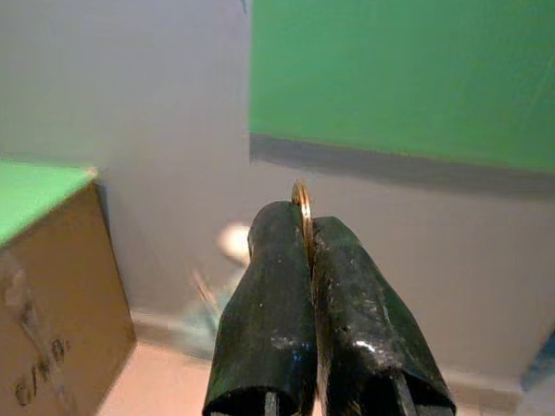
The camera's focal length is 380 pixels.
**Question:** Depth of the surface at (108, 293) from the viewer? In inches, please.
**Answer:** 32.0

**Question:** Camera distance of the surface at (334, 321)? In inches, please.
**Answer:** 2.4

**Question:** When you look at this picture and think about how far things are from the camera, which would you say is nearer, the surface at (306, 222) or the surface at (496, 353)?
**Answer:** surface at (306, 222)

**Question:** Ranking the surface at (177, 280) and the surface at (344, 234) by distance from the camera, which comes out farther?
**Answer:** surface at (177, 280)

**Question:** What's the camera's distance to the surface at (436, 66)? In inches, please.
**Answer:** 20.2

